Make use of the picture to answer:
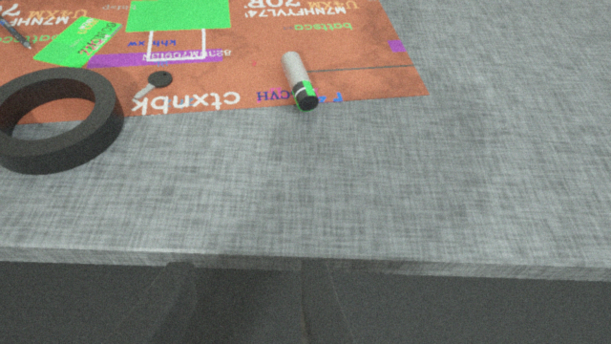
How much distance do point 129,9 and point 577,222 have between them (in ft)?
1.709

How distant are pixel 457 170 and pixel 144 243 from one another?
266 mm

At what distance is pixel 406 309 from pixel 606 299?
0.575m

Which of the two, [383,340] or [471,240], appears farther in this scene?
[383,340]

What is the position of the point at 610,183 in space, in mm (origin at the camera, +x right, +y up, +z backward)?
(272, -11, -342)

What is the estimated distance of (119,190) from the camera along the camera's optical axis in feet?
1.009

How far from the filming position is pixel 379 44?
17.78 inches

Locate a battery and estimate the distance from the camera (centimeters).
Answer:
(299, 81), 37.0 centimeters

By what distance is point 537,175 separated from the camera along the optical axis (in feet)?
1.125

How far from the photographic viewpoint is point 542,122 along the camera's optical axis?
38.6cm

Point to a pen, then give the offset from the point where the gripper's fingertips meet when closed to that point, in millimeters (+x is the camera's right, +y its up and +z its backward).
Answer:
(14,32), offset (-298, 179, -310)

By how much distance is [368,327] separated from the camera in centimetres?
98.8

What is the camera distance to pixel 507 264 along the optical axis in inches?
11.41

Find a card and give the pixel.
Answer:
[78,42]

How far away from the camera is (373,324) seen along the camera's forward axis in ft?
3.260

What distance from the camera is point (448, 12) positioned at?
506mm

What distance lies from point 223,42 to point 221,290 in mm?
760

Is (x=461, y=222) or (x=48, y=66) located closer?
(x=461, y=222)

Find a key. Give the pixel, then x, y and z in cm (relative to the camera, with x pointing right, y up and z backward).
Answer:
(156, 82), at (-14.9, 8.9, -38.3)

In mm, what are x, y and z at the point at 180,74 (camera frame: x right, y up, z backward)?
(-129, 102, -398)

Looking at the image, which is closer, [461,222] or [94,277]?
[461,222]
